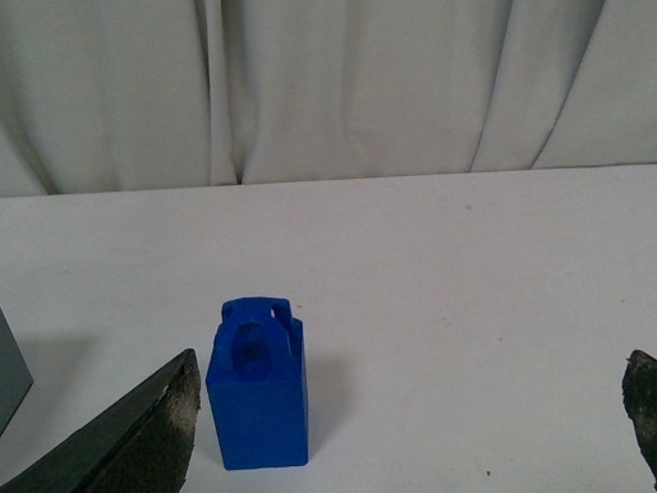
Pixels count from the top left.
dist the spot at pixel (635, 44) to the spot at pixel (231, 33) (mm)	419
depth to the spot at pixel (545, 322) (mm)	384
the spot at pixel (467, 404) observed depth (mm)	318
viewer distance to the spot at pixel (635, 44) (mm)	515
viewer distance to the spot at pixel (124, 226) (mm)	534
